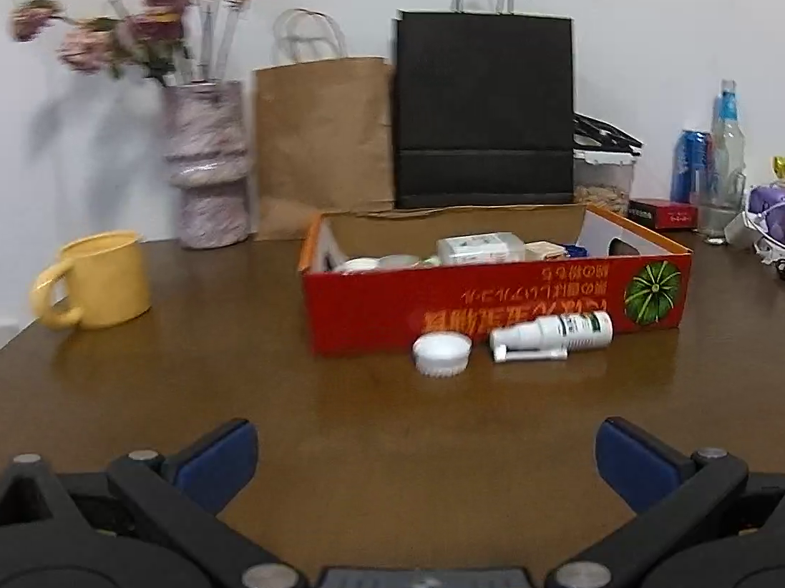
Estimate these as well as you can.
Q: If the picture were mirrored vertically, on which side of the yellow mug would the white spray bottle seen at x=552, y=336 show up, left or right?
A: right
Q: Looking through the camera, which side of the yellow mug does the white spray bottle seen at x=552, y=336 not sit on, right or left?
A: left
